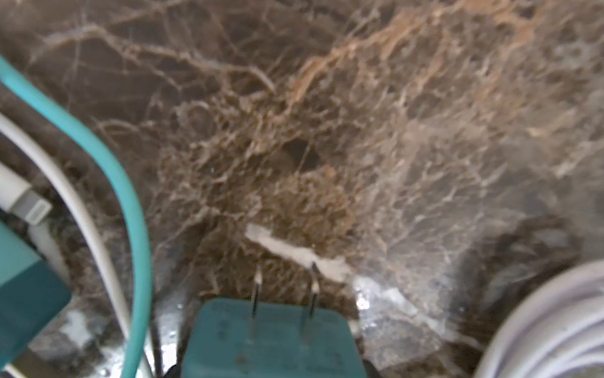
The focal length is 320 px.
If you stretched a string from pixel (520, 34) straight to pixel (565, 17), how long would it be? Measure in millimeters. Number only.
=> 10
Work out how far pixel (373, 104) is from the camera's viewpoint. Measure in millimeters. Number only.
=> 79
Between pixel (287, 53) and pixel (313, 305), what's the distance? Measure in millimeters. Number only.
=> 61
